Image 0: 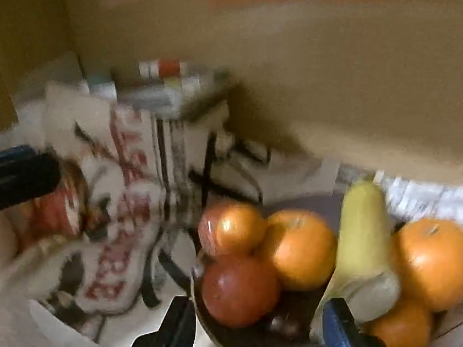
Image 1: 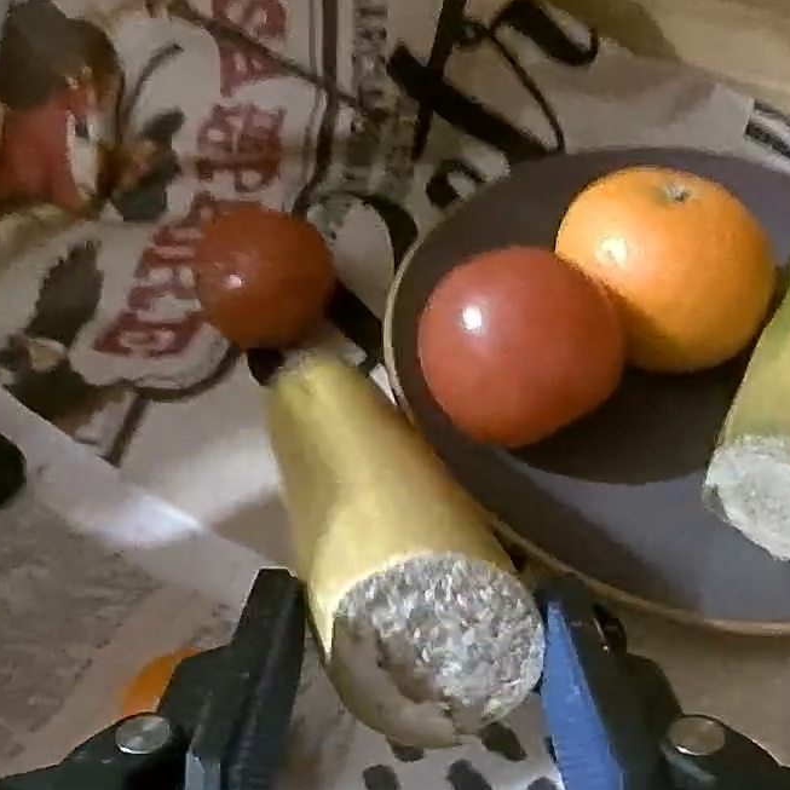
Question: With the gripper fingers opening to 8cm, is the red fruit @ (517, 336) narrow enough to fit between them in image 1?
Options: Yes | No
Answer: Yes

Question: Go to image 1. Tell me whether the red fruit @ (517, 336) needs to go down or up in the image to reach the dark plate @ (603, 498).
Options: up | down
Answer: down

